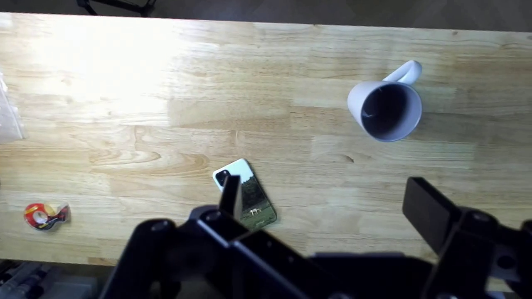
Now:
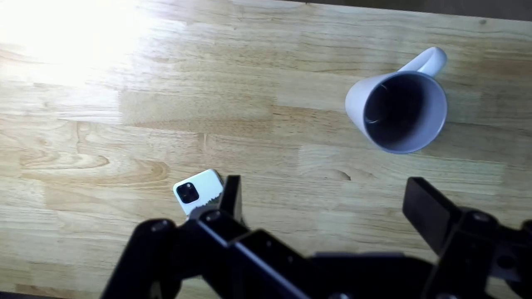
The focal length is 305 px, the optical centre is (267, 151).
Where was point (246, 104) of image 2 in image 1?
[268, 106]
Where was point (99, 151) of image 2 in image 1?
[153, 148]
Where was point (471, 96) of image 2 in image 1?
[447, 92]
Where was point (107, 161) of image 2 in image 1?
[159, 156]
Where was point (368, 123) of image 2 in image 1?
[365, 119]
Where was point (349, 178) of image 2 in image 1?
[352, 161]
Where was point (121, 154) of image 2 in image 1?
[170, 150]
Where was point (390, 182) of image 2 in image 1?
[385, 162]
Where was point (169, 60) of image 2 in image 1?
[207, 74]
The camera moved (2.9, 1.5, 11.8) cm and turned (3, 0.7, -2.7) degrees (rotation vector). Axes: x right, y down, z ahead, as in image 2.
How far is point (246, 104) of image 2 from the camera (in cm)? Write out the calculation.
In image 1: (268, 106)
Lens distortion: small
With the camera's turn undone = (268, 106) rotated by (-3, -0.7, 2.7) degrees = (266, 122)
Shift in x = 266 - 246 = 20 px
Pixels from centre = 266 - 267 = -1 px
Depth = (focal length · move right - pixels from centre · move ahead) / shift = (305 · 2.9 - (-1) · 11.8) / 20 = (884.5 - (-11.8)) / 20 = 896.3 / 20 = 44.8 cm
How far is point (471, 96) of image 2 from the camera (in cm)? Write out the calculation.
In image 1: (447, 92)
Lens distortion: small
With the camera's turn undone = (447, 92) rotated by (-3, -0.7, 2.7) degrees = (443, 117)
Shift in x = 443 - 471 = -28 px
Pixels from centre = 443 - 267 = 176 px
Depth = (focal length · move right - pixels from centre · move ahead) / shift = (305 · 2.9 - 176 · 11.8) / (-28) = (884.5 - 2076.8) / (-28) = -1192.3 / (-28) = 42.6 cm
